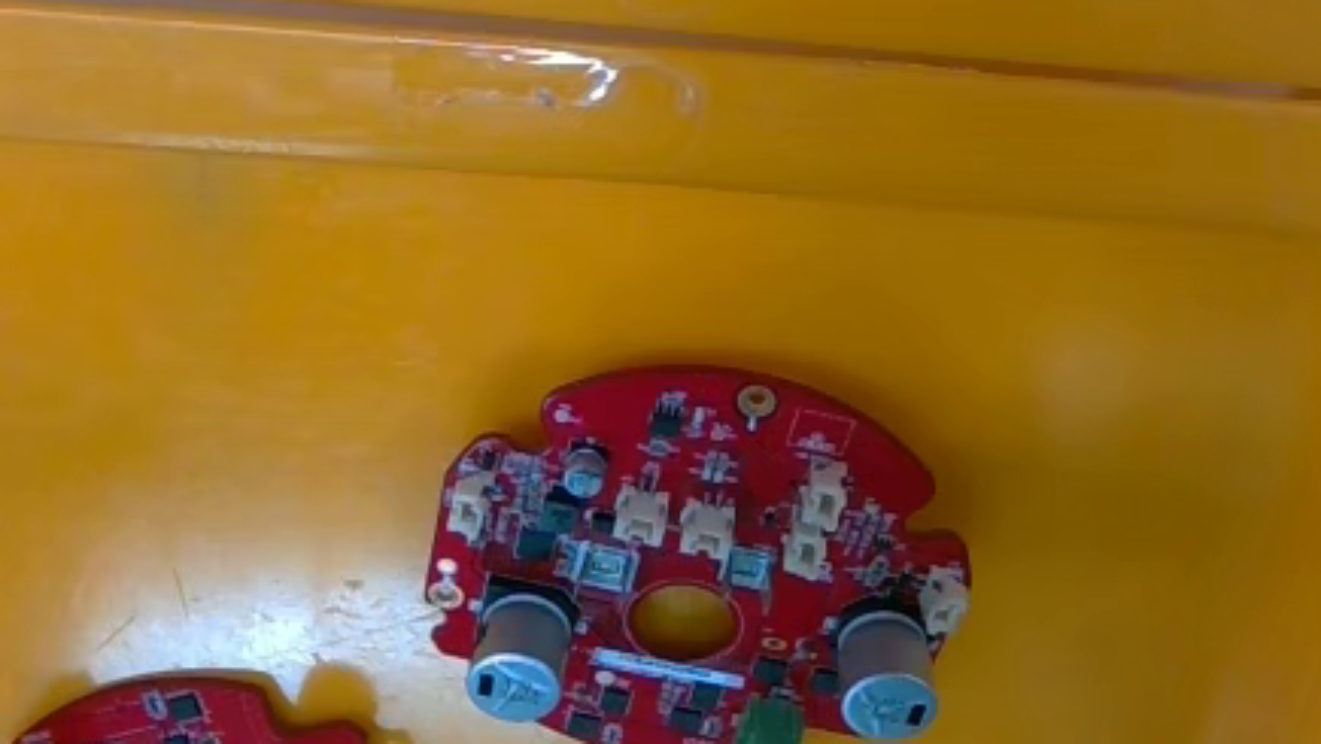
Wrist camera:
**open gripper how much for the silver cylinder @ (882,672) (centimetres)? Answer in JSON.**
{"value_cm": 1.5}

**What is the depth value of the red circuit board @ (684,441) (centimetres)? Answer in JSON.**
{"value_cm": 19.3}

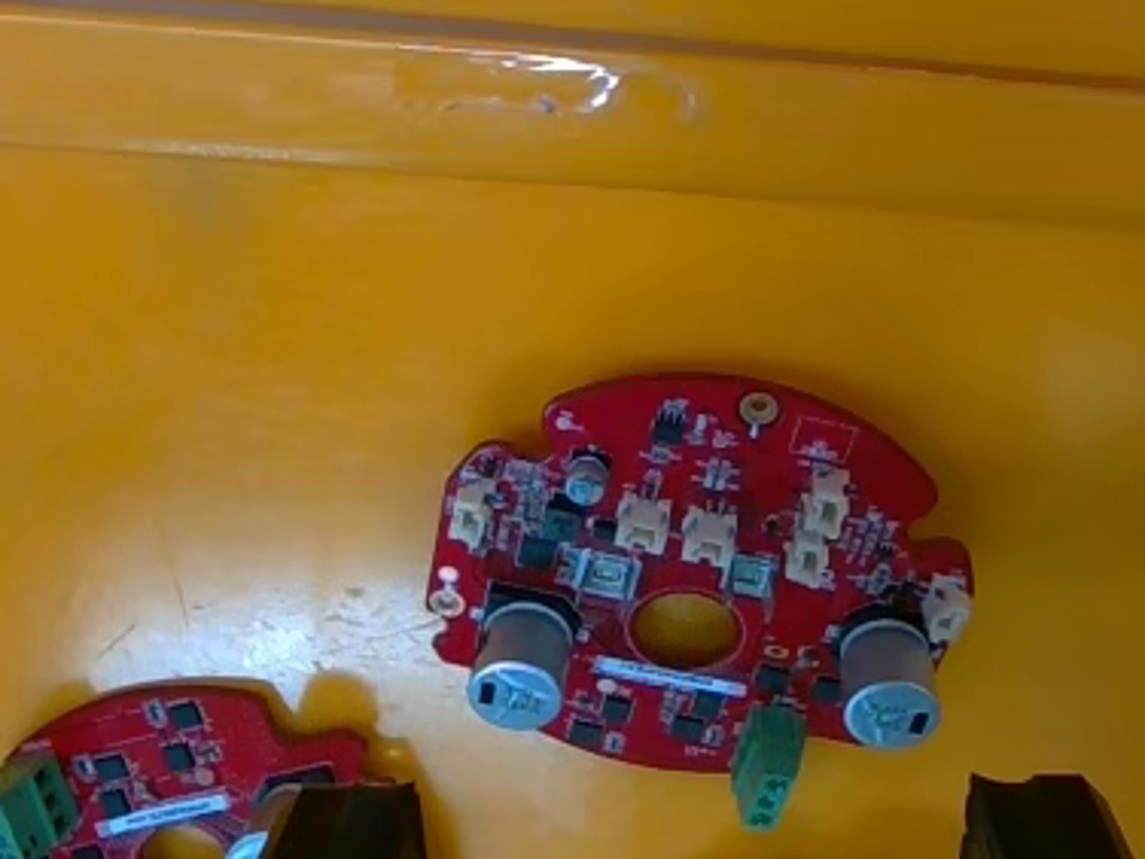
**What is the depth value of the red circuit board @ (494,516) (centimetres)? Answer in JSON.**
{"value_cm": 19.9}

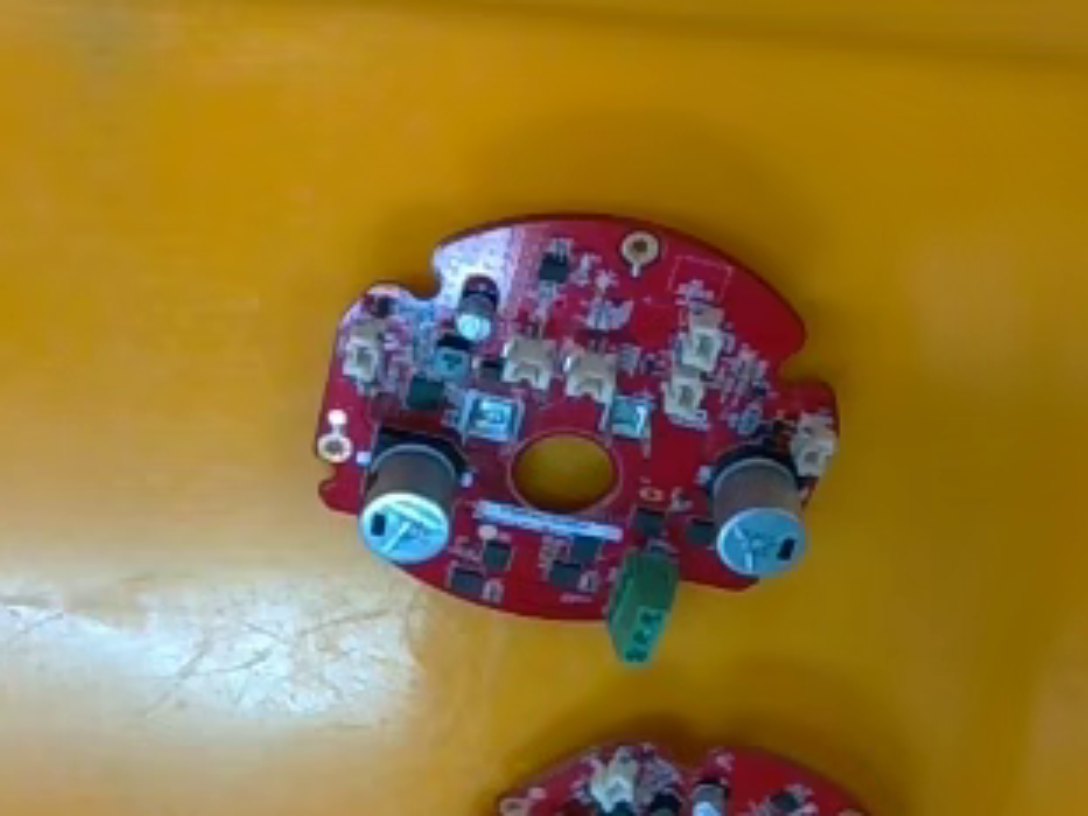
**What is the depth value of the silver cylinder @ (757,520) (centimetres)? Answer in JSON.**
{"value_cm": 24.2}

